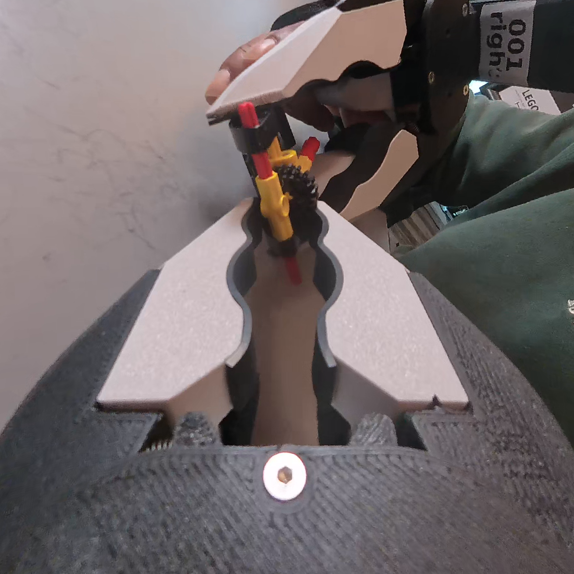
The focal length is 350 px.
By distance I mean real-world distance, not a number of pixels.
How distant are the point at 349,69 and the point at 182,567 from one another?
155 mm

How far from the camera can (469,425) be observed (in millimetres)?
65

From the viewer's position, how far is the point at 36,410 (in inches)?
2.59

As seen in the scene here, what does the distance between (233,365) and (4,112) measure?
0.118 meters

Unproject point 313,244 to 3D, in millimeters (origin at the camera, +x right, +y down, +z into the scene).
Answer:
(9, -17, 127)

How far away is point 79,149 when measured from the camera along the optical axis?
0.129 metres

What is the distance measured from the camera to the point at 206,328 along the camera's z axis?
0.080 m

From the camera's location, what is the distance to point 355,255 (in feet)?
0.328

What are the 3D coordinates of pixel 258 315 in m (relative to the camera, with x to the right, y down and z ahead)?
(-0.015, 0.012, 0.184)

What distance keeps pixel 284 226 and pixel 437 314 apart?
0.060 m

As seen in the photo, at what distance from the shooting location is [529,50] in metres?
0.155

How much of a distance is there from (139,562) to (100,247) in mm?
104

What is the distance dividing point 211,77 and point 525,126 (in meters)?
0.323

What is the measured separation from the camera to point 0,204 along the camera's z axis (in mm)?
105

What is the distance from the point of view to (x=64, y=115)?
12.7 cm

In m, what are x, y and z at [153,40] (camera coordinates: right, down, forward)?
(-0.073, -0.135, 0.174)

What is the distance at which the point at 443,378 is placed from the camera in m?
0.071

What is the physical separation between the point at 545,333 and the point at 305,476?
0.250 m
